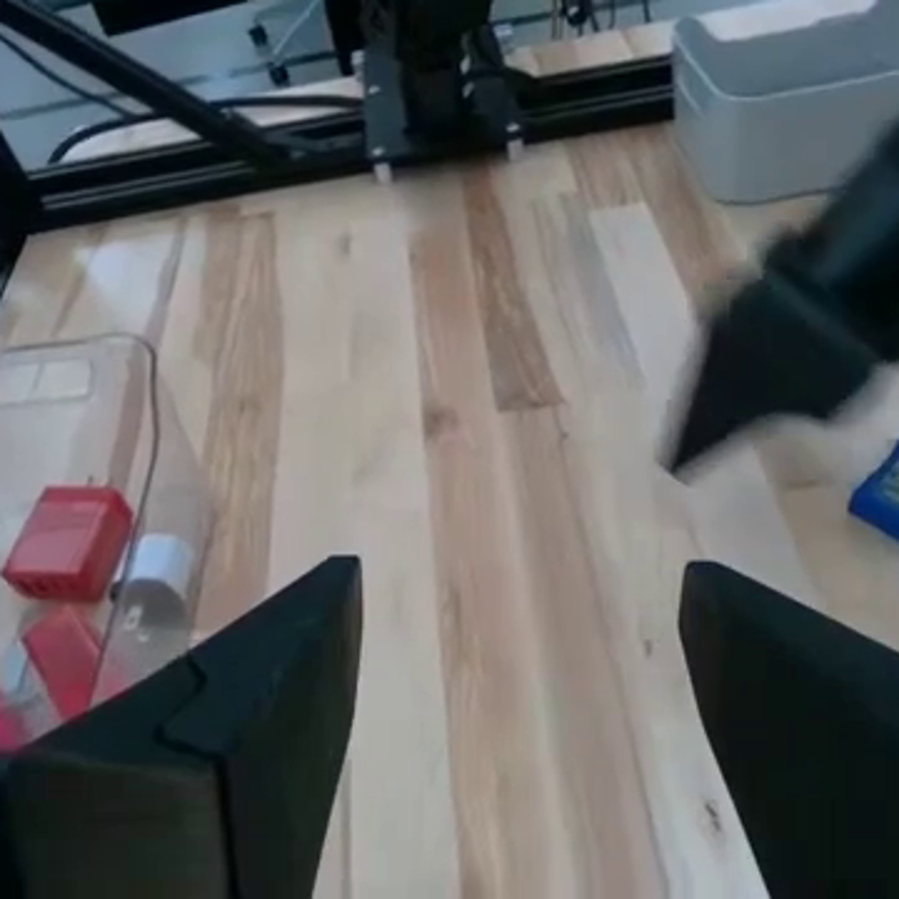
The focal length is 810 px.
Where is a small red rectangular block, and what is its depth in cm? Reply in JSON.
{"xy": [66, 550], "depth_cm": 41.2}
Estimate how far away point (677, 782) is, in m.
0.33
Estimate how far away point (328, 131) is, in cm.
68.0
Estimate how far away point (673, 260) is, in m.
0.54
